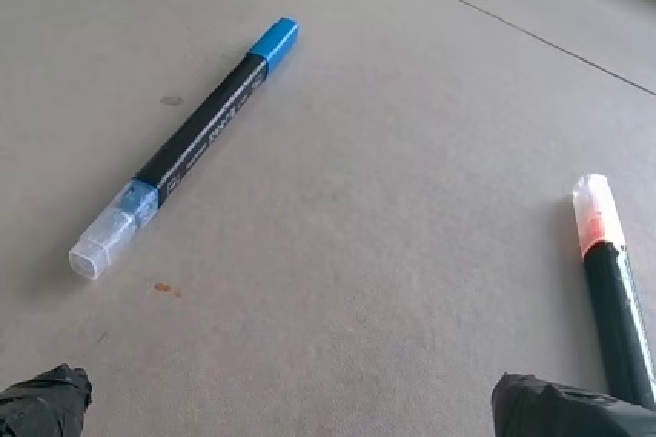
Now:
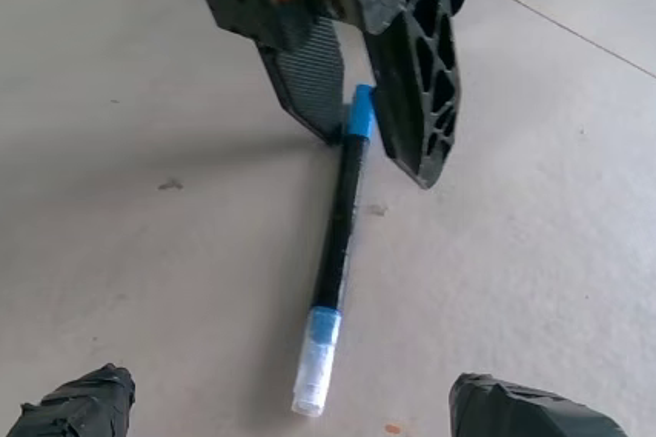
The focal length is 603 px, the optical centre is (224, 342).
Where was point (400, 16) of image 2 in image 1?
out of view
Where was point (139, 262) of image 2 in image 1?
out of view
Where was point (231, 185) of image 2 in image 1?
[21, 77]
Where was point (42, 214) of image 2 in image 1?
out of view
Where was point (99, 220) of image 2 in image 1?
out of view
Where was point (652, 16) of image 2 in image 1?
out of view
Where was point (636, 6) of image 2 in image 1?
out of view
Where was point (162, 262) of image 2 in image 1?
out of view
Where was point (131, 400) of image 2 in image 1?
on the gripper
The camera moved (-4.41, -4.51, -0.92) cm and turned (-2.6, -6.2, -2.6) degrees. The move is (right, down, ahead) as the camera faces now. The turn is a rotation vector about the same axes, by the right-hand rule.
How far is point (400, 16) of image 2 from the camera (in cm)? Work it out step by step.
Same point in image 1: out of view, so can't triangulate
Estimated depth ≈ 14.6 cm
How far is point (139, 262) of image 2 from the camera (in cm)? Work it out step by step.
Same point in image 1: out of view, so can't triangulate
Estimated depth ≈ 19.2 cm
